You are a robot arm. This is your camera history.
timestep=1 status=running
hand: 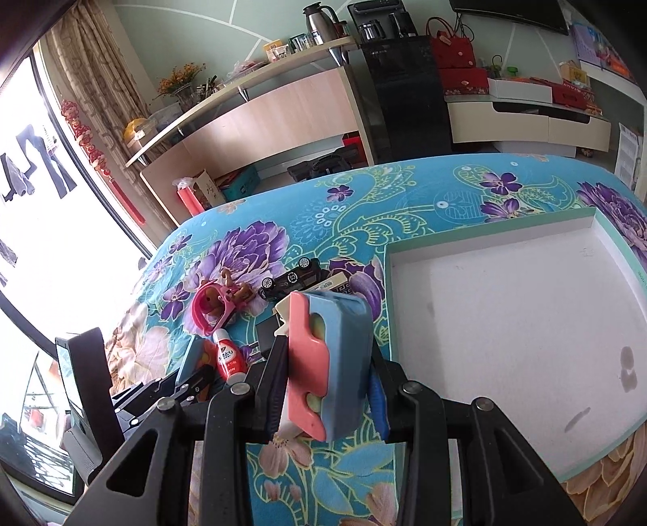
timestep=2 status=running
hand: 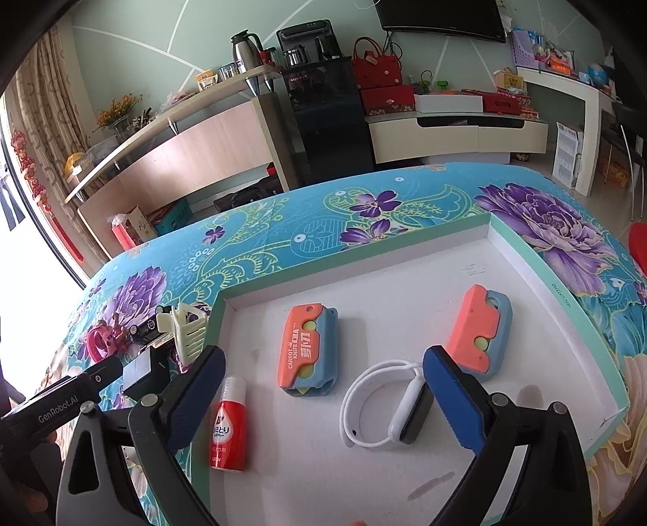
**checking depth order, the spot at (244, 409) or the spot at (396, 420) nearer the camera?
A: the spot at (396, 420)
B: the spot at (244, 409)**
A

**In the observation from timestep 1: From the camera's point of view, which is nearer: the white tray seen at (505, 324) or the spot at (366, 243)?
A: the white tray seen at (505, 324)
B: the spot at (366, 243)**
A

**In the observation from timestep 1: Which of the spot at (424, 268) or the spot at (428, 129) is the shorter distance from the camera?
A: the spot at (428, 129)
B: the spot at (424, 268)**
B

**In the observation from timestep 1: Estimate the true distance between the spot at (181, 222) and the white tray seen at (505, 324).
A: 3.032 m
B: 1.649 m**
B

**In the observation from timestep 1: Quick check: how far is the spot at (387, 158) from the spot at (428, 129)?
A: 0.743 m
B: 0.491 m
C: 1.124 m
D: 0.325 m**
D

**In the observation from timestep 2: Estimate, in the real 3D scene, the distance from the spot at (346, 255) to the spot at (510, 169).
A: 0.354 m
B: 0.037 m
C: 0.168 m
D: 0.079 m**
A

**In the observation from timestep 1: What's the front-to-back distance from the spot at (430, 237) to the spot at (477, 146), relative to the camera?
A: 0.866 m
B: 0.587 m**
A

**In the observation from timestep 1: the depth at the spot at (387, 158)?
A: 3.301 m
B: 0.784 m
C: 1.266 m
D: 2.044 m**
C

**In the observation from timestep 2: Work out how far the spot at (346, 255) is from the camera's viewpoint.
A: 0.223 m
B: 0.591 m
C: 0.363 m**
A

